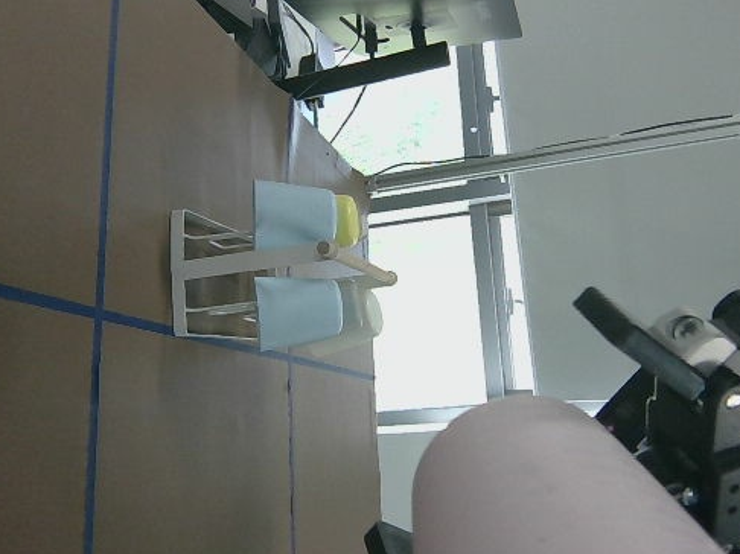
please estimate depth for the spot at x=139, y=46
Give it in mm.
Around 709 millimeters.

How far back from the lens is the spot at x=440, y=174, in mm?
Estimated at 1364 millimeters.

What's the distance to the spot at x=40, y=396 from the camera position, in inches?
I'd say 20.9 inches.

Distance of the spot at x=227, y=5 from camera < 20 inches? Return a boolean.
False

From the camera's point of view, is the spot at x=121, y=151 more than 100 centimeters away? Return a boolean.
False

